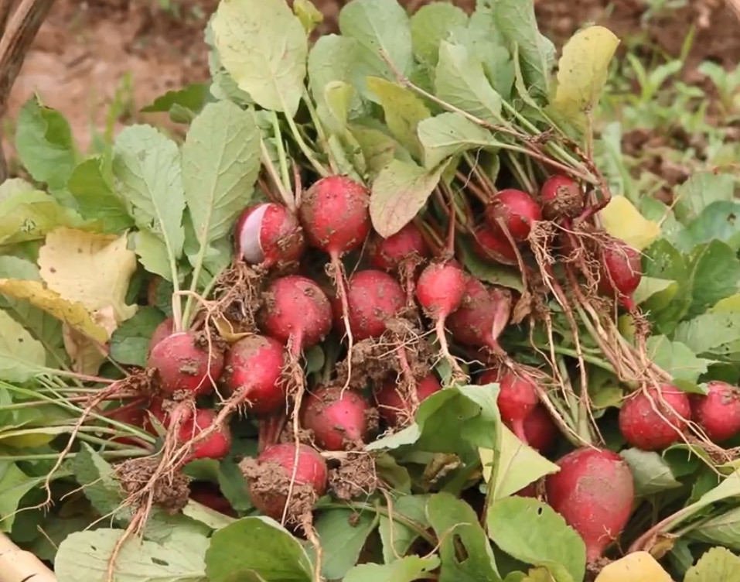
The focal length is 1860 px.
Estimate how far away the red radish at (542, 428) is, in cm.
90.6
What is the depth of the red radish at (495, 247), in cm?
91.9
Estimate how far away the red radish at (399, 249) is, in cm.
90.8
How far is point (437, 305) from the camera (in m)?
0.887
